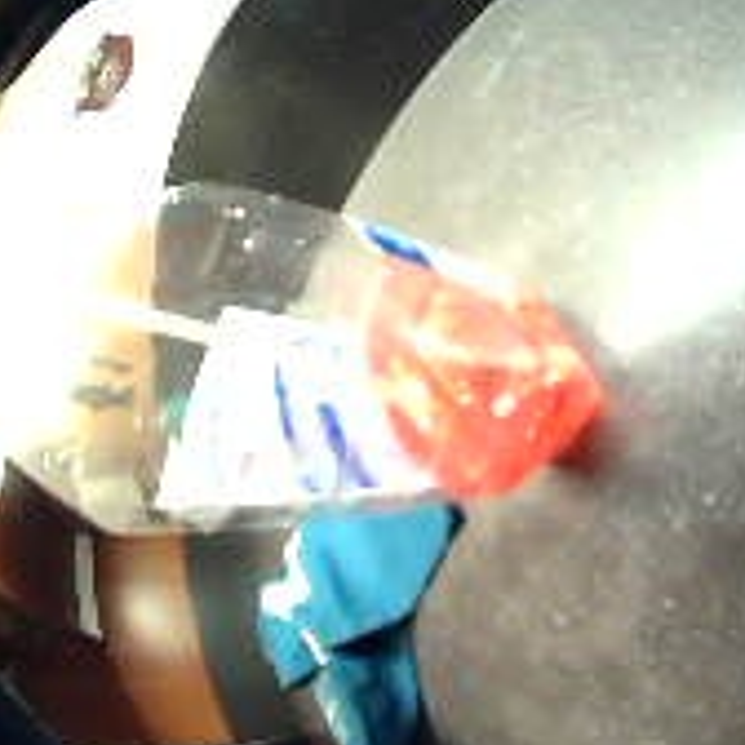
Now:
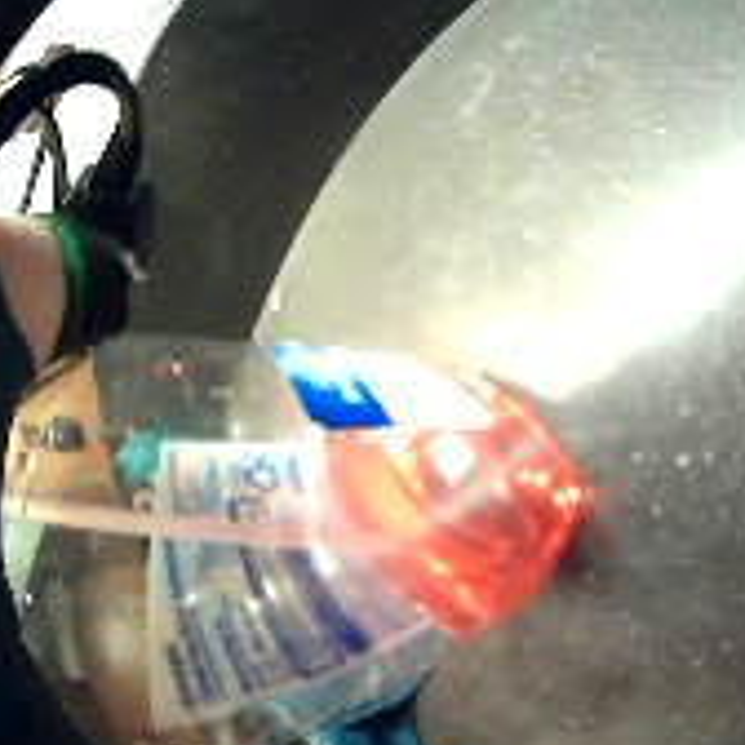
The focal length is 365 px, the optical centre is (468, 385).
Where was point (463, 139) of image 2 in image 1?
[478, 115]
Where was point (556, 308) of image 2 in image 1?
[544, 221]
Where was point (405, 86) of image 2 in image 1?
[433, 78]
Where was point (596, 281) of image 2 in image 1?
[573, 197]
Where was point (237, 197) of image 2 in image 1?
[287, 173]
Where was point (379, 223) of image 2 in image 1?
[410, 186]
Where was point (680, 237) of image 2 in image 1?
[636, 156]
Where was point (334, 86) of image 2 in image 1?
[372, 79]
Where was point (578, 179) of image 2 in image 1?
[562, 129]
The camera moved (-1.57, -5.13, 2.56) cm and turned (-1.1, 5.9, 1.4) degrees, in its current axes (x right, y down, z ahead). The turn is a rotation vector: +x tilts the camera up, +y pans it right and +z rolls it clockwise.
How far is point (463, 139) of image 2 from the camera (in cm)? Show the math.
Match in image 1: (478, 115)
Lens distortion: too large to triangulate
Estimated depth ≈ 17.2 cm
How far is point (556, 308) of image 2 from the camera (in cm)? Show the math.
Match in image 1: (544, 221)
Lens distortion: too large to triangulate
Estimated depth ≈ 13.3 cm
